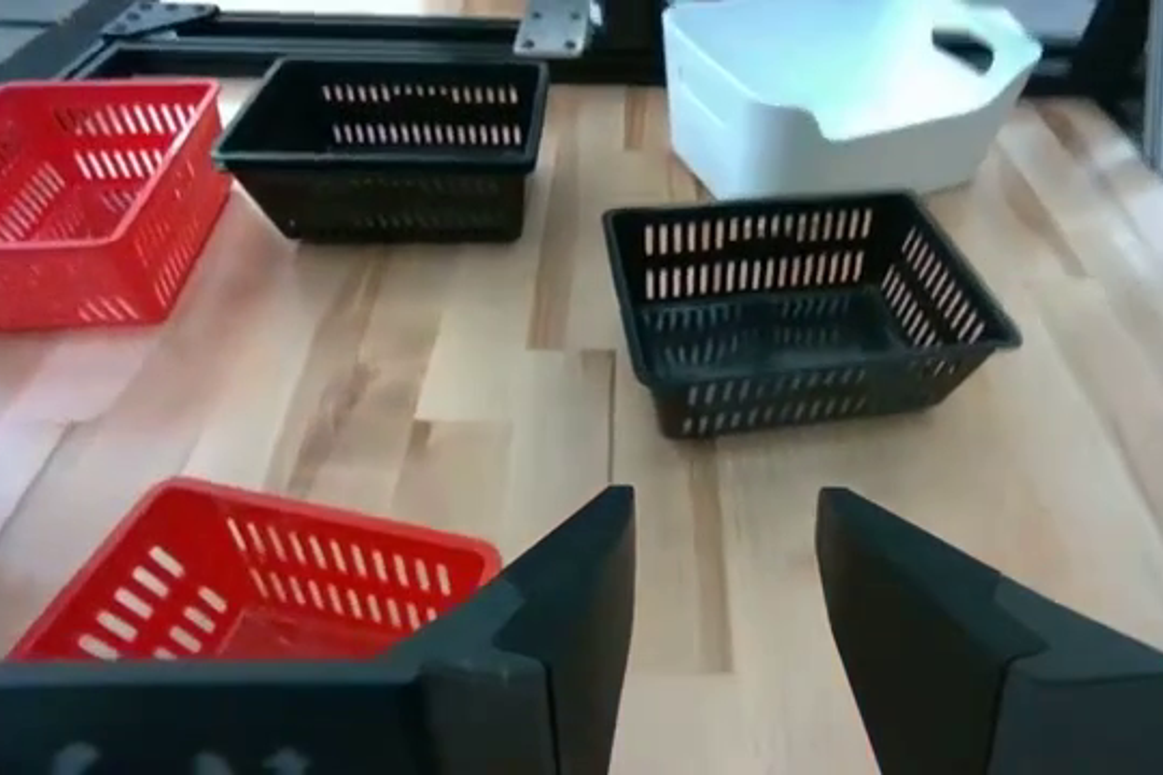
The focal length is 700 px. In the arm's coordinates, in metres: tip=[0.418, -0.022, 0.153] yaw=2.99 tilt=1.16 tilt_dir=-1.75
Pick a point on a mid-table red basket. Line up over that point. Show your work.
Mid-table red basket: pixel (253, 593)
Where the gripper would land: below the picture
Offset right in the picture: about -0.148 m
Offset up in the picture: about 0.060 m
Picture right, in the arm's axes = (cos(yaw), sin(yaw)) = (cos(2.99), sin(2.99)) = (-0.989, 0.151)
Picture up, in the arm's axes = (-sin(yaw), cos(yaw)) = (-0.151, -0.989)
Move = offset right * picture right + offset up * picture up = -0.148 * (-0.989, 0.151) + 0.060 * (-0.151, -0.989) = (0.137, -0.082) m
Goal = tip + move = (0.418, -0.022) + (0.137, -0.082) = (0.555, -0.104) m
Length of the move = sqrt(0.137^2 + (-0.082)^2) = 0.160 m
Already lined up (within 0.02 m)? 0.160 >= 0.02, so no
